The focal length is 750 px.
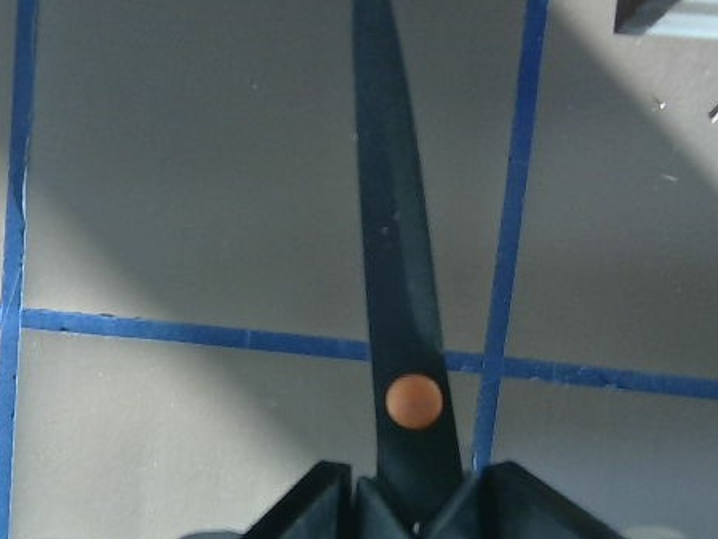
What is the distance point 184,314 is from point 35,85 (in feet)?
0.407

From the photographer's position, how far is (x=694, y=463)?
35.5 centimetres

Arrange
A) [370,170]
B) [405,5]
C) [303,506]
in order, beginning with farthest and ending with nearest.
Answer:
[405,5] > [370,170] > [303,506]

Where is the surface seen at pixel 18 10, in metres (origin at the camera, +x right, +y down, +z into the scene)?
(-0.154, -0.117, 0.344)

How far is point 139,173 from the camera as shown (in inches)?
13.70

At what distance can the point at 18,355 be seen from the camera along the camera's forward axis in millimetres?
360

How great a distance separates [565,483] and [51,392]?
252 millimetres

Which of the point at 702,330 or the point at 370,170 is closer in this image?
the point at 370,170

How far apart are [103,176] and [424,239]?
24.5cm

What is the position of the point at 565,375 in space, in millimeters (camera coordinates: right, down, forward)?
(98, 50, 352)

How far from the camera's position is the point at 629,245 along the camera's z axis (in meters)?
0.346

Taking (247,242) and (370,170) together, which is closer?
(370,170)

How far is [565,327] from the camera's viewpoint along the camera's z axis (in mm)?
350

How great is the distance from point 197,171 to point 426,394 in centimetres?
23.5

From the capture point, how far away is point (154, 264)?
0.352 metres

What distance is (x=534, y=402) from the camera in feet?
1.160

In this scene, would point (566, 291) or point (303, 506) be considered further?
point (566, 291)

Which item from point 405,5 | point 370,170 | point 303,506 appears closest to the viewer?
point 303,506

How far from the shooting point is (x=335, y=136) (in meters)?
0.344

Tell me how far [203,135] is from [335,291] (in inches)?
3.68

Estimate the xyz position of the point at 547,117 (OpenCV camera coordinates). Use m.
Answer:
(0.086, -0.069, 0.342)

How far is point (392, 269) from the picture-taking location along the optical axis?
0.470 feet

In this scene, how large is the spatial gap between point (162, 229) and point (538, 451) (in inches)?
8.15
